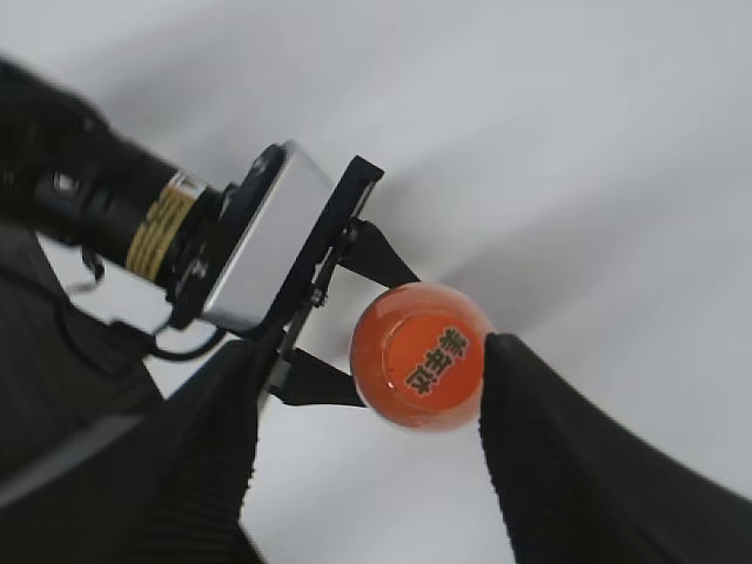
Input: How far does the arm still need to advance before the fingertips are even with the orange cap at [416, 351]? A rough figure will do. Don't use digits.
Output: Five centimetres
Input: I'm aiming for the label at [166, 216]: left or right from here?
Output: Left
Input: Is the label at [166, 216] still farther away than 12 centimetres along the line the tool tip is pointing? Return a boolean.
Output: True
